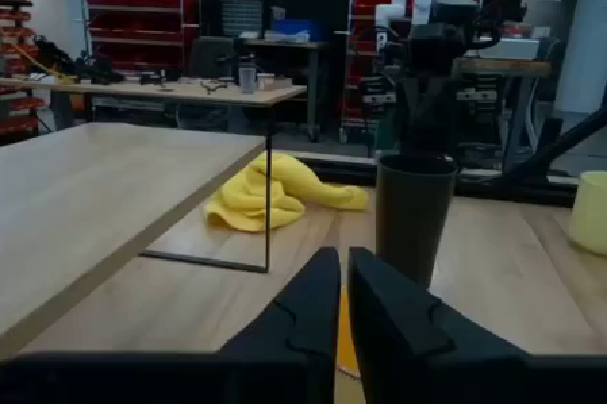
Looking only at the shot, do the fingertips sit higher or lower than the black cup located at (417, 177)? lower
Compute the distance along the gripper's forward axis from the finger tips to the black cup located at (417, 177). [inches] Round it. 11 inches
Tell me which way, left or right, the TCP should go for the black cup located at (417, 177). right
